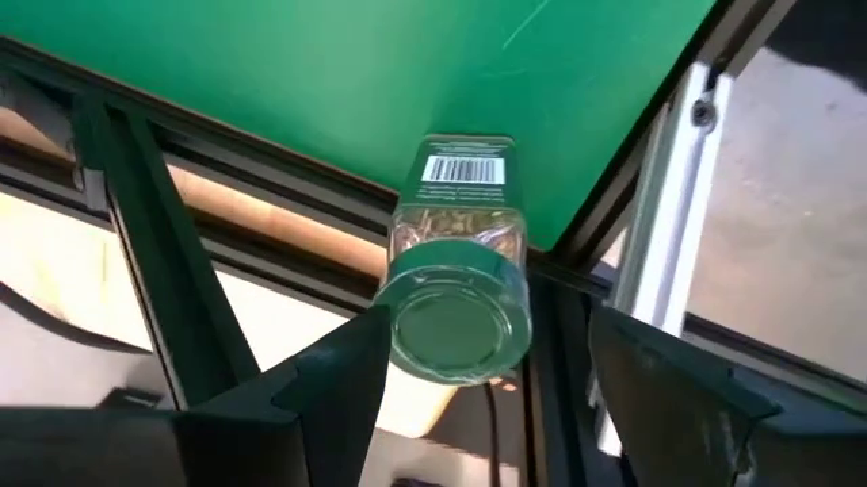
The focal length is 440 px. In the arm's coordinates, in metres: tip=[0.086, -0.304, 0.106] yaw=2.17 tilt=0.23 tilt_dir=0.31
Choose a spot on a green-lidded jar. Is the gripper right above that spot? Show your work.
Green-lidded jar: pixel (453, 291)
Spot straight below the gripper: (477, 312)
Offset right in the picture ≈ -0.007 m
Offset up in the picture ≈ 0.006 m
Picture right, in the arm's axes = (cos(yaw), sin(yaw)) = (cos(2.17), sin(2.17)) = (-0.564, 0.826)
Picture up, in the arm's axes = (-sin(yaw), cos(yaw)) = (-0.826, -0.564)
Move = offset right × picture right + offset up × picture up = -0.007 × (-0.564, 0.826) + 0.006 × (-0.826, -0.564) = (-0.001, -0.009) m
New position = tip + move = (0.086, -0.304) + (-0.001, -0.009) = (0.085, -0.313) m
Distance to move = √((-0.001)² + (-0.009)²) = 0.009 m
Lined up (within 0.02 m)? 0.009 < 0.02, so yes
